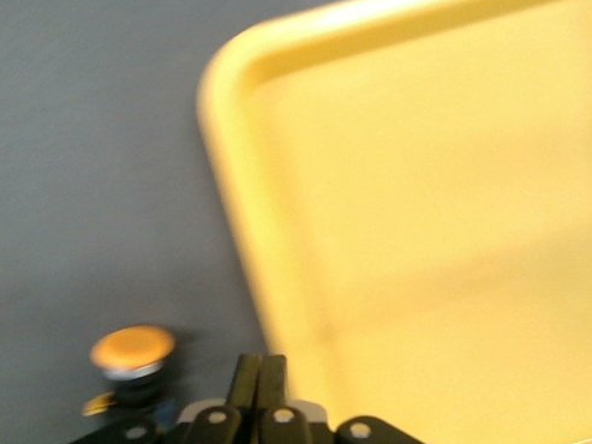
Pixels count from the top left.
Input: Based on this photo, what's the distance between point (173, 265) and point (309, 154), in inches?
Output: About 4.1 inches
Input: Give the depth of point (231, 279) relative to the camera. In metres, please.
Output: About 0.279 metres
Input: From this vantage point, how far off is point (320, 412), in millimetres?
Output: About 135 millimetres
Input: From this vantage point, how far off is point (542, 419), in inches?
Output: About 12.3 inches
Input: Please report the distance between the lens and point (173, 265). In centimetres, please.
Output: About 27.4 centimetres
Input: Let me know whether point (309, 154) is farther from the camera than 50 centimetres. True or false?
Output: False
